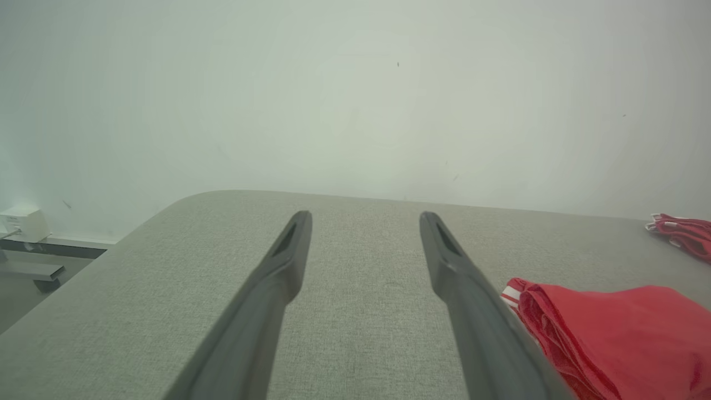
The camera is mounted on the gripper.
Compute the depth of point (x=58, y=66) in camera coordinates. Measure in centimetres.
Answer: 57.5 centimetres
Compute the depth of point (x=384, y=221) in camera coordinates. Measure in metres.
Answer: 0.416 metres
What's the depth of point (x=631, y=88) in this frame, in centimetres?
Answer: 59.7 centimetres
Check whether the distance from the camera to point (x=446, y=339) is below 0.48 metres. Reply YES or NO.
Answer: YES
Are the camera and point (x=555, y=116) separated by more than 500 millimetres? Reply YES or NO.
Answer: YES
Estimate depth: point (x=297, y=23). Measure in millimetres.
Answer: 549 millimetres
